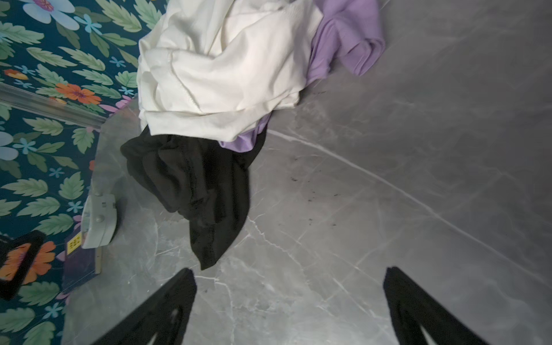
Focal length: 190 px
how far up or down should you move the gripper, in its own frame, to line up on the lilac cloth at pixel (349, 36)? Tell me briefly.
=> A correction of 0.109m up.
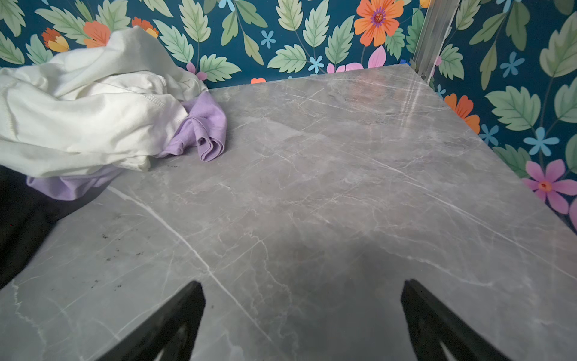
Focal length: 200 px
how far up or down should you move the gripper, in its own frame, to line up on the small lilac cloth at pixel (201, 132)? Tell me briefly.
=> A correction of 0.018m up.
